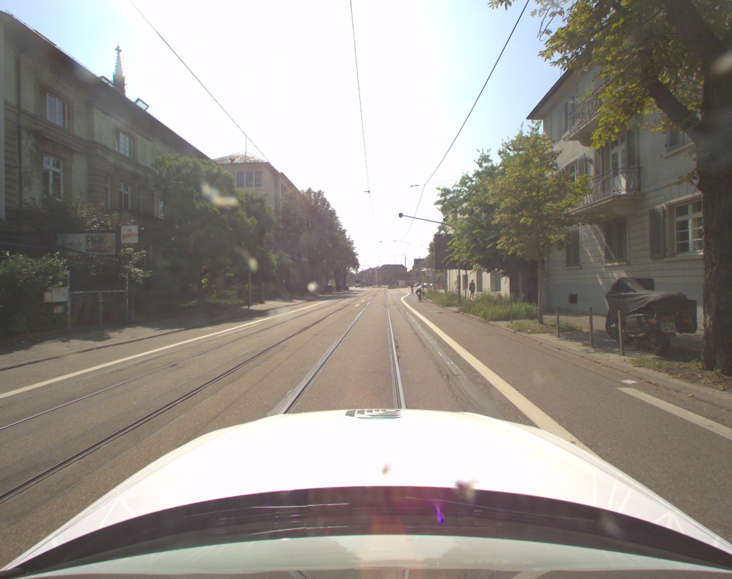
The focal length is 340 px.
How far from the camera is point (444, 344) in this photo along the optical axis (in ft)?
28.3

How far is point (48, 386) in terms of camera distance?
571 centimetres

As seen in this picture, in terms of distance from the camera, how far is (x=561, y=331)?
33.4 feet

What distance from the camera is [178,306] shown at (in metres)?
18.0

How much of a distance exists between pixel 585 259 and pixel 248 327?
14958 millimetres

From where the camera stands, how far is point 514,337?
964cm

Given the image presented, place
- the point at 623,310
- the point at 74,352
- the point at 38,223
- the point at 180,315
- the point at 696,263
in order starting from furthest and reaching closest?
the point at 180,315 > the point at 38,223 > the point at 696,263 > the point at 74,352 > the point at 623,310

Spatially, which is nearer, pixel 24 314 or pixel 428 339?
pixel 428 339

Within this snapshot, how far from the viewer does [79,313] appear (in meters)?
14.4

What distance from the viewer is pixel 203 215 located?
755 inches

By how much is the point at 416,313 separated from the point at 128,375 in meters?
13.8

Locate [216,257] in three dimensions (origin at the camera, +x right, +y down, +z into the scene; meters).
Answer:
(-8.42, -1.82, 19.19)

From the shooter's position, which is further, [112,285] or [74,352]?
[112,285]

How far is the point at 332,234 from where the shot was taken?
155 feet

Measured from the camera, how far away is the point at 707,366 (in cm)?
520

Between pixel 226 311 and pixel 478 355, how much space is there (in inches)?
694

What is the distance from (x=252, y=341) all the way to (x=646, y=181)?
14.1m

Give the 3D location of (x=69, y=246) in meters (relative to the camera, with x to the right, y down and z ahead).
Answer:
(-12.51, -1.82, 14.33)

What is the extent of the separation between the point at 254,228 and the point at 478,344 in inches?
705

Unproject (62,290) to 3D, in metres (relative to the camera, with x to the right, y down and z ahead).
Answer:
(-10.06, 0.02, 11.32)

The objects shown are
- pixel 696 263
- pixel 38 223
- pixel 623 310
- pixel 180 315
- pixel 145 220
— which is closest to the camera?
pixel 623 310

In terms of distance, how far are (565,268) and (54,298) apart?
69.1 ft
